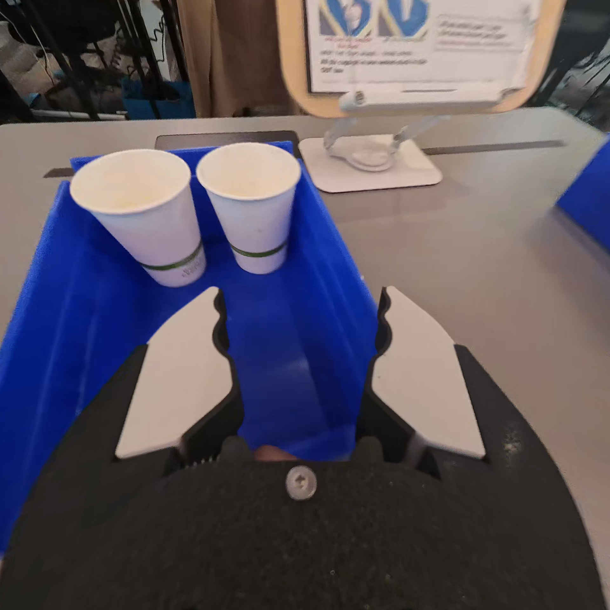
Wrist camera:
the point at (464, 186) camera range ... 44 centimetres
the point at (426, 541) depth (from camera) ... 4 centimetres
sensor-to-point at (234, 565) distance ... 4 centimetres
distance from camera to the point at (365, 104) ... 28 centimetres
